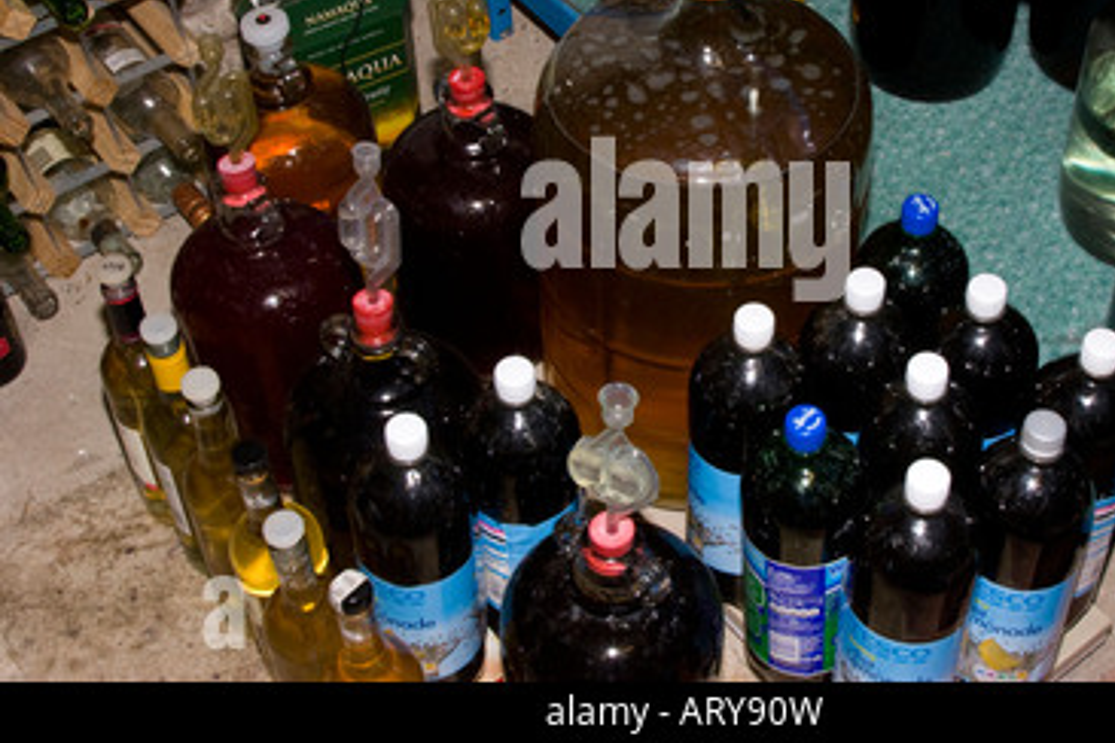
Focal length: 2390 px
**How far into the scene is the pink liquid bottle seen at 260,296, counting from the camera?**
In this image, the depth of the pink liquid bottle seen at 260,296 is roughly 199 cm.

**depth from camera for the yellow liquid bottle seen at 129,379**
In this image, the depth of the yellow liquid bottle seen at 129,379 is roughly 205 cm.

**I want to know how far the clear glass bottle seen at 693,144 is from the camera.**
Seen from the camera, the clear glass bottle seen at 693,144 lies at a depth of 193 cm.

